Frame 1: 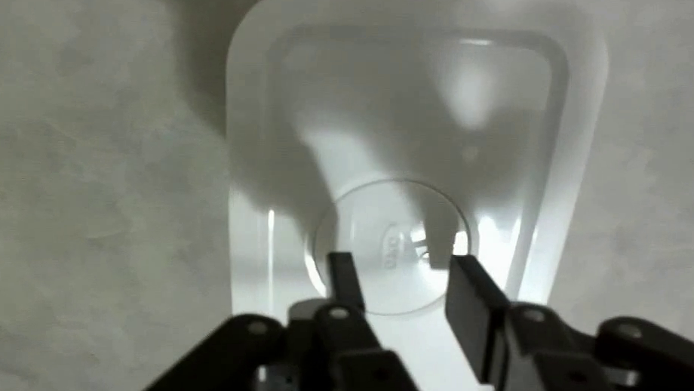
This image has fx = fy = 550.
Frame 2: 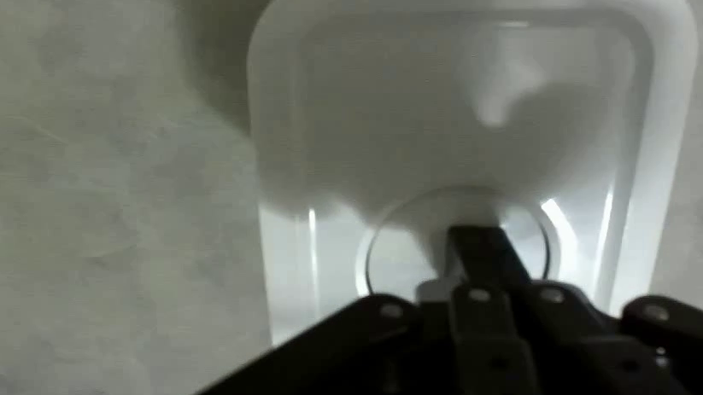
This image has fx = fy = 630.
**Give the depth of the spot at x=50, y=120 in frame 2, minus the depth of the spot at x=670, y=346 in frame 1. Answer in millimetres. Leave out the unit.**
216

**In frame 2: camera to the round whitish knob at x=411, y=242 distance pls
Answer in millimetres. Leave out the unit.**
171

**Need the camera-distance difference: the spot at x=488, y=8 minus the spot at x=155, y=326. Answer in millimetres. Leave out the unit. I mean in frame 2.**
-252

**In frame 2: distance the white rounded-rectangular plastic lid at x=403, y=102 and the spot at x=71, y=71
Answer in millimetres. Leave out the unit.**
230

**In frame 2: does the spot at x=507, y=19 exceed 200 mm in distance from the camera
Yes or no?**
No

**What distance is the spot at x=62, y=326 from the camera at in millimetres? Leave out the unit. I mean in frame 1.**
403

